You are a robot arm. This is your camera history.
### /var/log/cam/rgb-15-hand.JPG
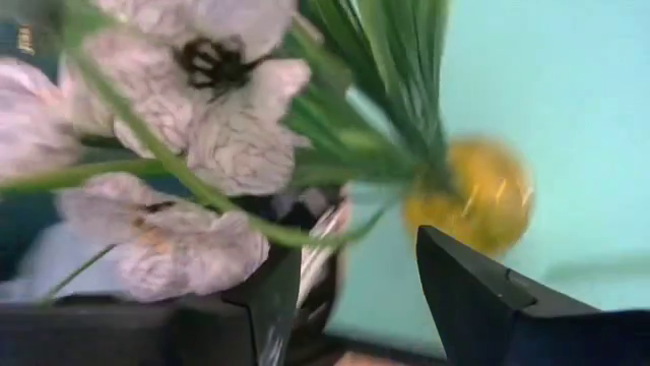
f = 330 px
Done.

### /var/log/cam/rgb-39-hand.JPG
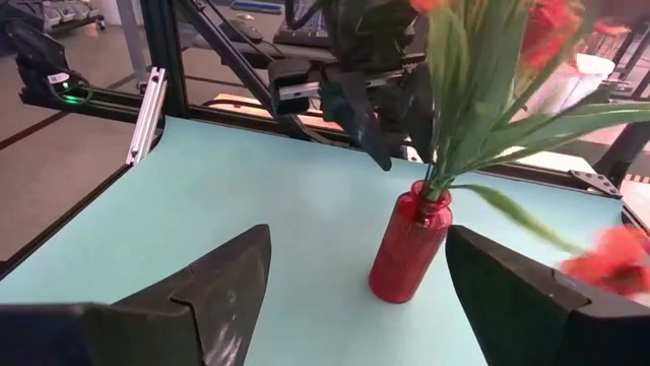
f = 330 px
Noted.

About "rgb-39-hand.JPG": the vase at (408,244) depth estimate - 29 cm
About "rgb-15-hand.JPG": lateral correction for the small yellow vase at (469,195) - right
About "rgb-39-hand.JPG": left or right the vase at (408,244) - right
